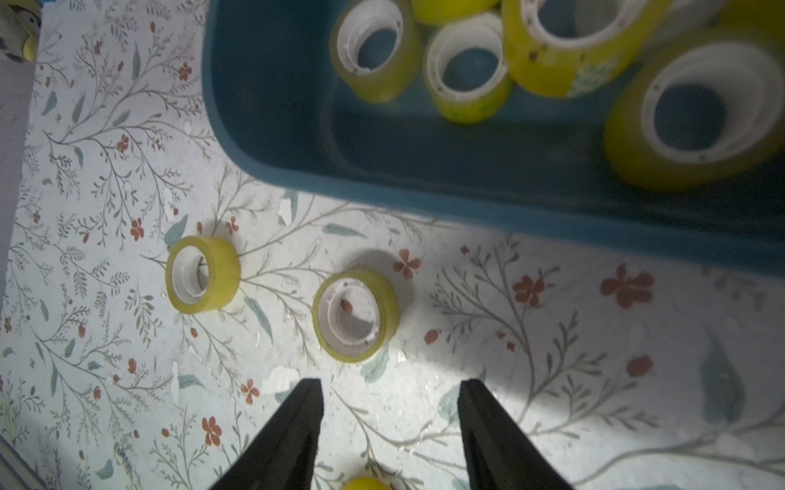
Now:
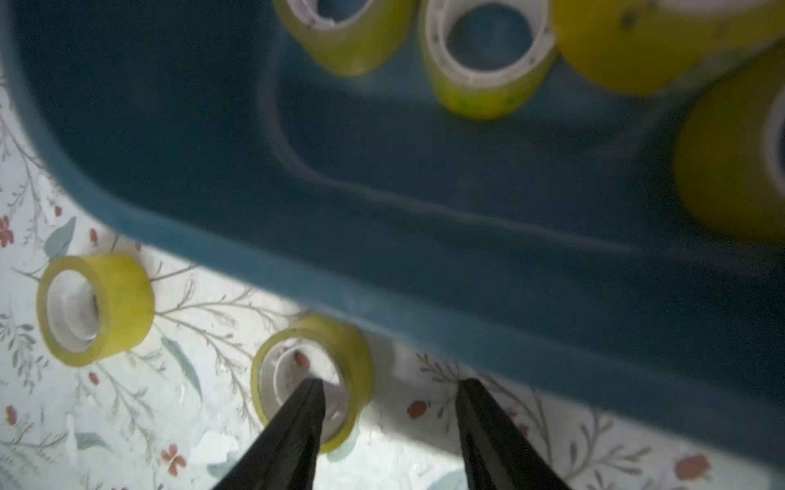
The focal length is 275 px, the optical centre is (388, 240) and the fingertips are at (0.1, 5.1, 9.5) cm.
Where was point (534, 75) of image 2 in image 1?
[496, 91]
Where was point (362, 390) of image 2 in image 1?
[390, 318]
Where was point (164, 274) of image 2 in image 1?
[248, 250]
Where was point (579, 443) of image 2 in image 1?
[553, 354]
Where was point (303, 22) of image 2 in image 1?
[349, 71]
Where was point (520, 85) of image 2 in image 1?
[487, 98]
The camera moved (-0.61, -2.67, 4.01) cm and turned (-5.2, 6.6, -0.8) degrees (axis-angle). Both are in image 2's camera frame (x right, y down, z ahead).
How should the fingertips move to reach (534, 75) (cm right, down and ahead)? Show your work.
In image 1: (496, 91)
Lens distortion: small
With the camera's turn undone = (496, 91) rotated by (5.2, -6.6, 0.8) degrees = (468, 65)
Disparity in x = 468 − 534 = -66 px
Pixels from centre = 468 − 388 = 80 px
Depth = (focal length × move right − pixels from centre × move ahead) ÷ disparity = (275 × (-0.61) − 80 × 4.01) ÷ (-66) = (-167.75 − 320.8) ÷ (-66) = -488.55 ÷ (-66) = 7.4 cm
Right of the camera ≈ 3.9 cm
Down from the camera ≈ -4.2 cm
Offset = (right, down, depth) − fingertips = (3.9, -4.2, 7.4) − (0.1, 5.1, 9.5) = (3.8, -9.3, -2.1) cm
Between the fingers? no
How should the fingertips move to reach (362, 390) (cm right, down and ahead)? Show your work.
In image 1: (390, 318)
Lens distortion: small
With the camera's turn undone = (390, 318) rotated by (5.2, -6.6, 0.8) degrees = (358, 292)
Disparity in y = 292 − 390 = -98 px
Pixels from centre = 292 − 240 = 52 px
Depth = (focal length × move down − pixels from centre × move ahead) ÷ disparity = (275 × (-2.67) − 52 × 4.01) ÷ (-98) = (-734.25 − 208.52) ÷ (-98) = -942.77 ÷ (-98) = 9.6 cm
Right of the camera ≈ -0.9 cm
Down from the camera ≈ 4.9 cm
Offset = (right, down, depth) − fingertips = (-0.9, 4.9, 9.6) − (0.1, 5.1, 9.5) = (-1.0, -0.2, 0.1) cm
Between the fingers? yes
